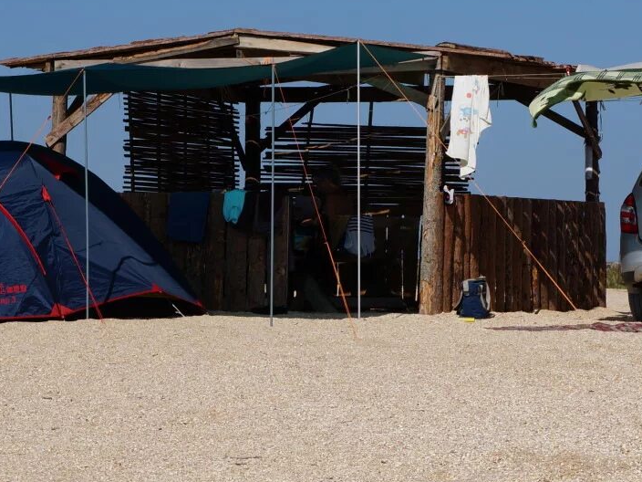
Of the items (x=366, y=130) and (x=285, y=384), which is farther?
(x=366, y=130)

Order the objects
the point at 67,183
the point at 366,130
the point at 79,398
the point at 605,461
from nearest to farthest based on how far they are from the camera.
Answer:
the point at 605,461 → the point at 79,398 → the point at 67,183 → the point at 366,130

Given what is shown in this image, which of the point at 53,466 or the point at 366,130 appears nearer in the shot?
the point at 53,466

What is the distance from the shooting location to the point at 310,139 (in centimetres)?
1822

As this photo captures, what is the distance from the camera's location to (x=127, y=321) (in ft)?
45.0

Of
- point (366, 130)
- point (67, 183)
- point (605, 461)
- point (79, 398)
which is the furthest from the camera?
point (366, 130)

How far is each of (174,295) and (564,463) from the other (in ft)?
26.1

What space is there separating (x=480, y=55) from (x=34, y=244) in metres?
4.98

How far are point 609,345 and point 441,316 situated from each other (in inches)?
149

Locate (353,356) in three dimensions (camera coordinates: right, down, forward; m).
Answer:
(0.25, 0.88, 11.01)

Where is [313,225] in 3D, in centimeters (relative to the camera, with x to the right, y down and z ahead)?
(-9, -18, 1657)

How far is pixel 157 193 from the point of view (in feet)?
56.3

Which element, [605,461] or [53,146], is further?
[53,146]

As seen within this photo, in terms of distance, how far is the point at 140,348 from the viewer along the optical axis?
458 inches

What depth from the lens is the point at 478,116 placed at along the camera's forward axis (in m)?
14.8

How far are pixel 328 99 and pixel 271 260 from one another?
18.0ft

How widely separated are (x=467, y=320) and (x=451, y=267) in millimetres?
1049

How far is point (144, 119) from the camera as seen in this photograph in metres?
18.2

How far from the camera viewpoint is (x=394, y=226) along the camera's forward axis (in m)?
17.3

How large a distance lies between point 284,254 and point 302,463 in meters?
8.67

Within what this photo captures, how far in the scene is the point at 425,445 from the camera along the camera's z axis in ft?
24.9

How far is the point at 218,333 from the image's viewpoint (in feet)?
41.4

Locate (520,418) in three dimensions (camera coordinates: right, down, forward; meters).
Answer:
(1.15, 1.02, 8.28)
